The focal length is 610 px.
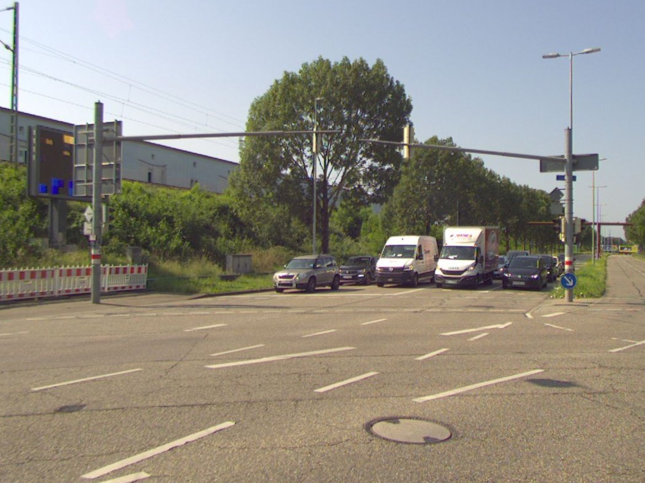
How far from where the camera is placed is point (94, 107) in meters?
19.8

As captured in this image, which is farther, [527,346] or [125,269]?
[125,269]

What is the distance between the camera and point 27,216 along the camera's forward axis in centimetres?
2583

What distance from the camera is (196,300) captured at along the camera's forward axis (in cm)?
2075

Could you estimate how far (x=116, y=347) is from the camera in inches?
395

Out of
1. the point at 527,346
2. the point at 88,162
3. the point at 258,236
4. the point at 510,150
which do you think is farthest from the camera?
the point at 258,236

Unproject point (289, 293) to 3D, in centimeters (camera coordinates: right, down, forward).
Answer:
(-126, 198, 2378)

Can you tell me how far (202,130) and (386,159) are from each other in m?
18.1

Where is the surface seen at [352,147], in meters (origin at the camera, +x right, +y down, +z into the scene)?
(2.03, -6.21, 41.74)

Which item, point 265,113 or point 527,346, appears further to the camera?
point 265,113

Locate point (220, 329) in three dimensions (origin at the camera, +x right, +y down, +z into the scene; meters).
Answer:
(-2.14, 1.79, 12.88)

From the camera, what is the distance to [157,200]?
1422 inches

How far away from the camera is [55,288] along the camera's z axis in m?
20.7

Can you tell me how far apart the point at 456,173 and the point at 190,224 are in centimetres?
3272

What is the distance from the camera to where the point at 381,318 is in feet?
50.6

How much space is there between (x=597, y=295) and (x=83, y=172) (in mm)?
20317

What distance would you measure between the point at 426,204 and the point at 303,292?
116 feet

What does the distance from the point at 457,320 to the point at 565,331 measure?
9.30 ft

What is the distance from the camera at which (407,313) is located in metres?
16.5

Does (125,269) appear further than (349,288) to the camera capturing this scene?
No

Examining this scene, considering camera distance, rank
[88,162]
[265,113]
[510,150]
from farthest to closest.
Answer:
[265,113] → [510,150] → [88,162]

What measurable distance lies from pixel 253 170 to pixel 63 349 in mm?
29392

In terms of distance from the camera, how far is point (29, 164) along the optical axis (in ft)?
81.1
